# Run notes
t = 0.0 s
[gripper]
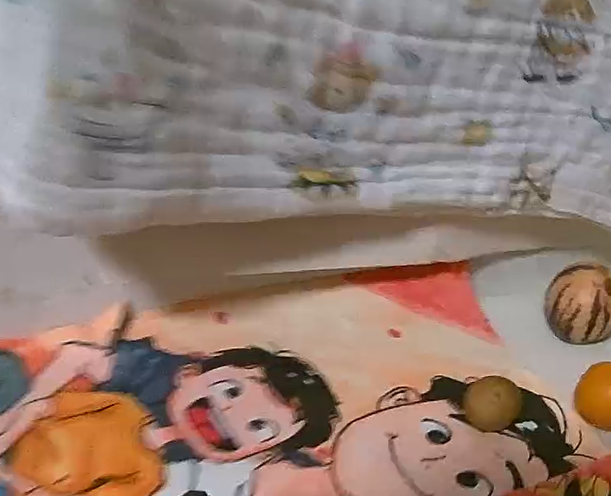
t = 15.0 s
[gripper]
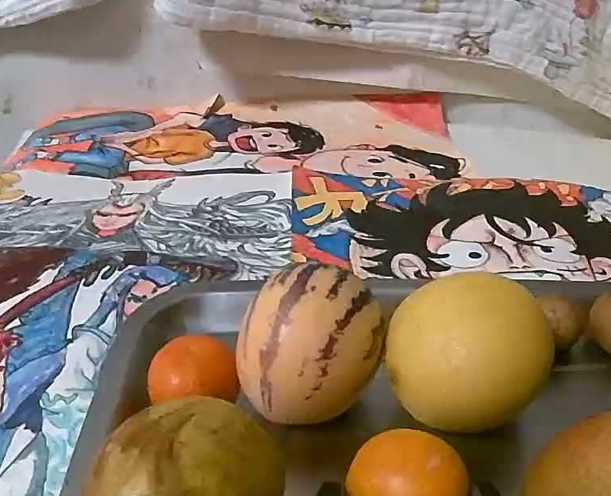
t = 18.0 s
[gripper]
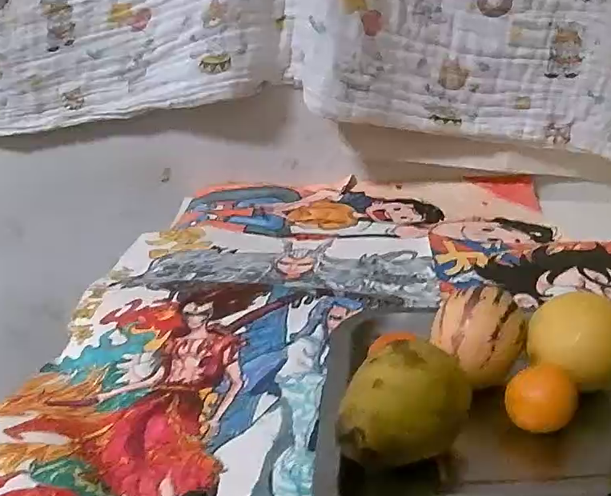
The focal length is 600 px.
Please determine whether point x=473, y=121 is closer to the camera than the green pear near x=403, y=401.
No.
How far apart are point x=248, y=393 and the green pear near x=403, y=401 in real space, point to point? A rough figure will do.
Roughly 117 mm.
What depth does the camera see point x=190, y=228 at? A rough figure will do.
I'd say 528 mm.
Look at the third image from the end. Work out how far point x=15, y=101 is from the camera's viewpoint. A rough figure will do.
Point x=15, y=101 sits about 181 mm away.
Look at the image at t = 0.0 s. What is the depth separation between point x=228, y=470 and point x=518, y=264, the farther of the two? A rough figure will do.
It's 135 mm deeper.
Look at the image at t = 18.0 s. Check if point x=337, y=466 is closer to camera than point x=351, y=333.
Yes.
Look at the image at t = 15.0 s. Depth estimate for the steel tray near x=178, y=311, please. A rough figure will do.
About 253 mm from the camera.
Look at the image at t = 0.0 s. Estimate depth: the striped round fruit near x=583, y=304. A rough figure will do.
I'd estimate 312 mm.
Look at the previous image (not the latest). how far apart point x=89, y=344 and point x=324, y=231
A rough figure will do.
I'd say 149 mm.
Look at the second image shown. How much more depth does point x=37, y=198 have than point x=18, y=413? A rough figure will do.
The gap is 157 mm.
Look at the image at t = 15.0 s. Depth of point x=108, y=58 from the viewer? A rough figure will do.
512 mm, roughly.
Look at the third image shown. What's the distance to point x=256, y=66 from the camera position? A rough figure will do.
Looks like 598 mm.
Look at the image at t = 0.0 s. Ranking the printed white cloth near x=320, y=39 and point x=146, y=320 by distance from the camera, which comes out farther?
I'd go with point x=146, y=320.
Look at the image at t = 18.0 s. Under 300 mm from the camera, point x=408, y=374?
Yes.
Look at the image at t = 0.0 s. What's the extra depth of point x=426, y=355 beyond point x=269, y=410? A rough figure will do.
By about 42 mm.
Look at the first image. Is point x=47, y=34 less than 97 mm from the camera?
No.
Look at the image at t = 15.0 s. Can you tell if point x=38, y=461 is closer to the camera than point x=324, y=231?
Yes.
